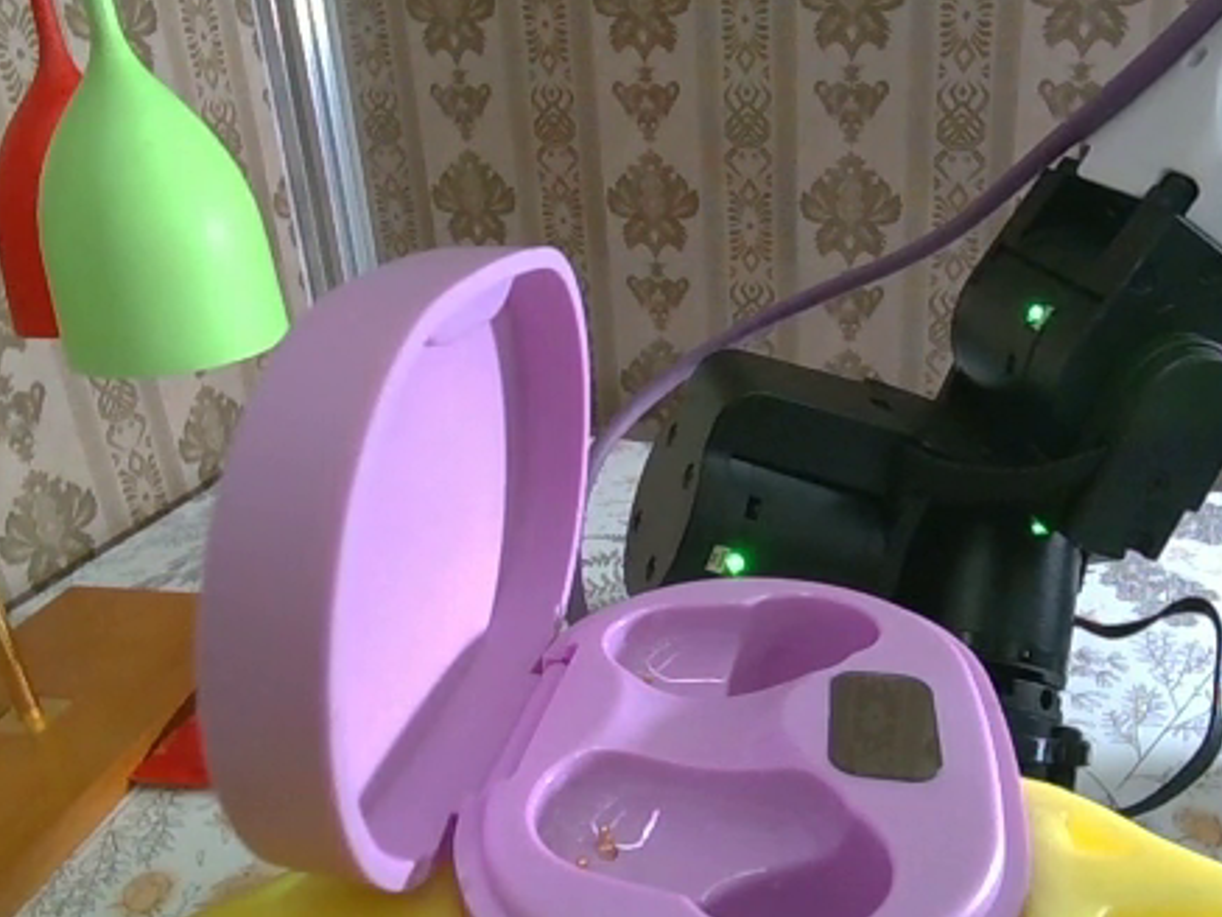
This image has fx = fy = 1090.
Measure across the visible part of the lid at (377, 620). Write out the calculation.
Actual size ≈ 4.0 cm
Edges: (328, 870), (451, 251)
Size in pixels = √((451 − 328)² + (870 − 251)²) = 631 px
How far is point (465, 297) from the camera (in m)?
0.072
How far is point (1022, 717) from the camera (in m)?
0.284
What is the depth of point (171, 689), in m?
0.496
